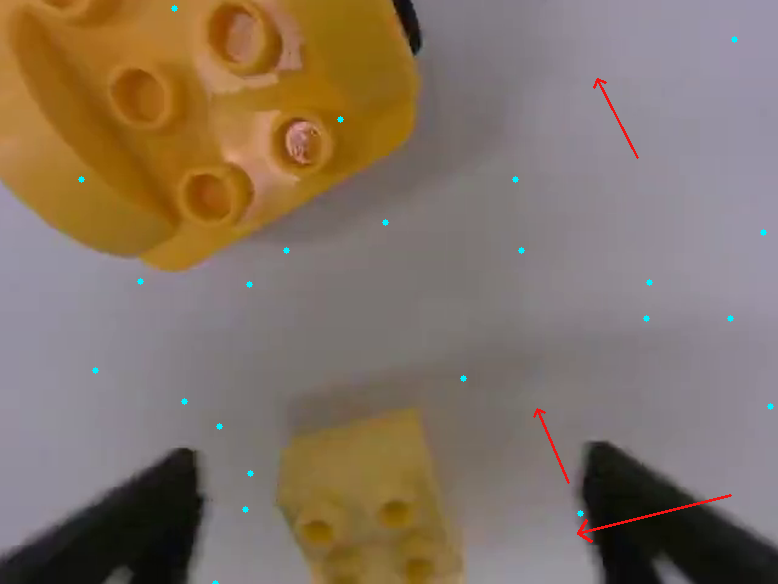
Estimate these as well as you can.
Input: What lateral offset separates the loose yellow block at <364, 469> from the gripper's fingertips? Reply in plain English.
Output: From here, 0.6 cm left.
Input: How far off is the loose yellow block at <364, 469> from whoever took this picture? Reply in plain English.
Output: It's 9.6 cm away.
